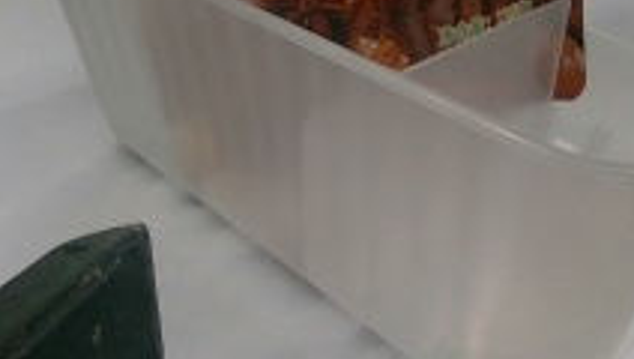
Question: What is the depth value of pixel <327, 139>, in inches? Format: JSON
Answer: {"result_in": 6.1}

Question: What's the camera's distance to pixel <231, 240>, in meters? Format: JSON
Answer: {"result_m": 0.231}

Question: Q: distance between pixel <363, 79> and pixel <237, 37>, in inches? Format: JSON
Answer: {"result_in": 1.7}

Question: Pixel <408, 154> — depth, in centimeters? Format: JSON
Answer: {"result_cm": 13.3}

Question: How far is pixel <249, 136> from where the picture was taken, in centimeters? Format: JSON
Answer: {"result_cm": 18.3}

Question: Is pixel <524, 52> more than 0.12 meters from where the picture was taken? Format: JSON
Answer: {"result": true}

